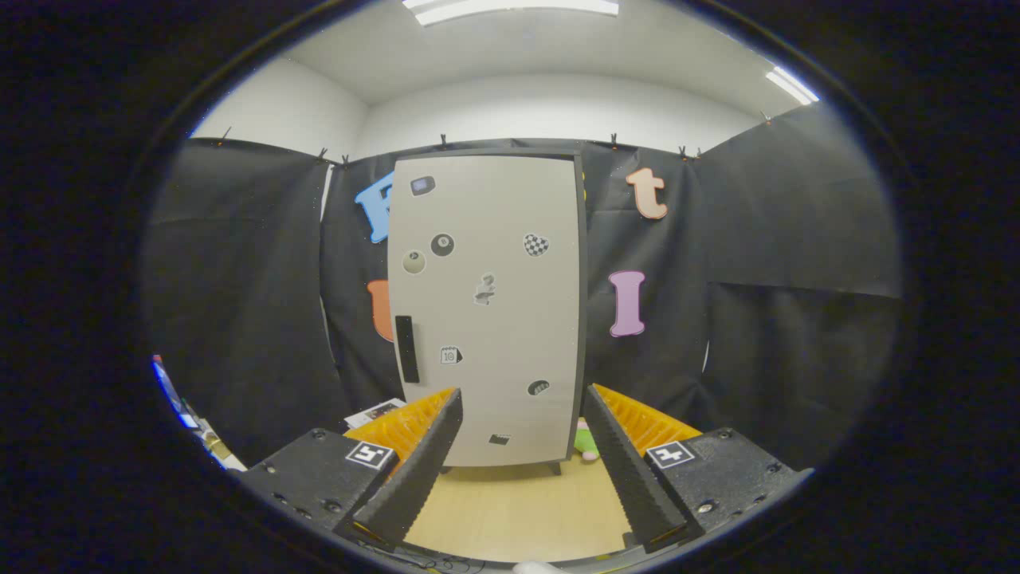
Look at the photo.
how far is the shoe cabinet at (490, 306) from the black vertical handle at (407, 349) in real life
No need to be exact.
19 centimetres

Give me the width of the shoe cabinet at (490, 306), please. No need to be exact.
38 centimetres

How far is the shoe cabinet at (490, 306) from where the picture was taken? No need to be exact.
49 centimetres

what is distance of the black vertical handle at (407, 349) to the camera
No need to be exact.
47 centimetres

